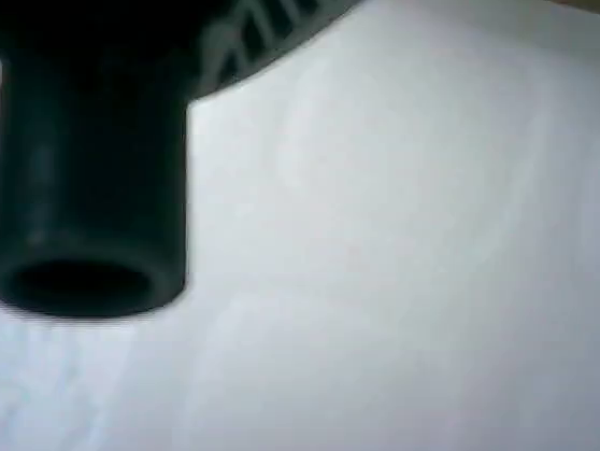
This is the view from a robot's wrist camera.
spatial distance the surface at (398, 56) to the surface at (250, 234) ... 110 mm
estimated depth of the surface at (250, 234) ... 238 mm
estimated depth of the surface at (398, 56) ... 233 mm
